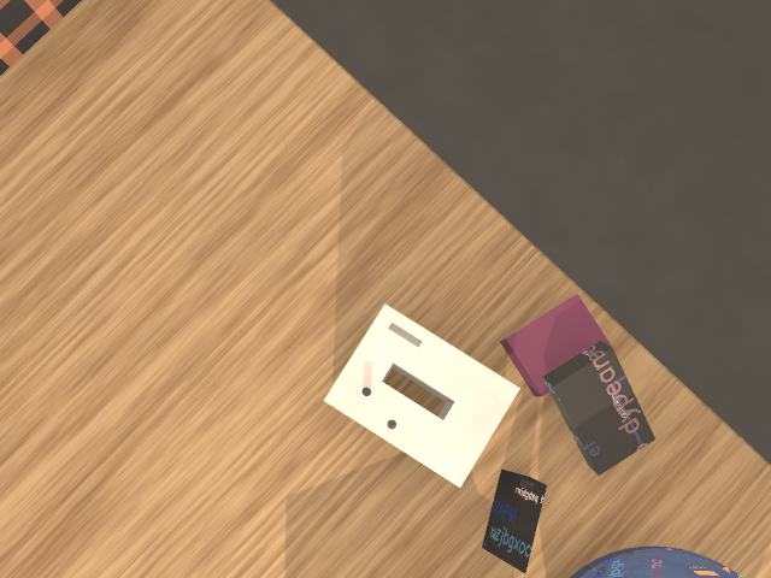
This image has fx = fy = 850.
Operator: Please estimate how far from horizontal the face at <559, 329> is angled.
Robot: ~0°
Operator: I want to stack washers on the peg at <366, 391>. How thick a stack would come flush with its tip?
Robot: ~0.007 metres
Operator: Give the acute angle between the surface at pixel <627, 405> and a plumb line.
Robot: ~62°
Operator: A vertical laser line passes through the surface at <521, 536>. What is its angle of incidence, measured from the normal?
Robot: ~73°
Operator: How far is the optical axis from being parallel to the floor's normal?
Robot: ~8°
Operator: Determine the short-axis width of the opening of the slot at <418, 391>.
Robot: ~0.013 metres
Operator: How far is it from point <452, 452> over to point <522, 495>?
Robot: ~0.066 metres
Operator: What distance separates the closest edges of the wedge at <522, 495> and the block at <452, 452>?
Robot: ~0.026 metres
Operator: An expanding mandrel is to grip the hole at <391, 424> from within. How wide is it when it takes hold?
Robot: ~0.006 metres
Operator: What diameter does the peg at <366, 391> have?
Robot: ~0.005 metres
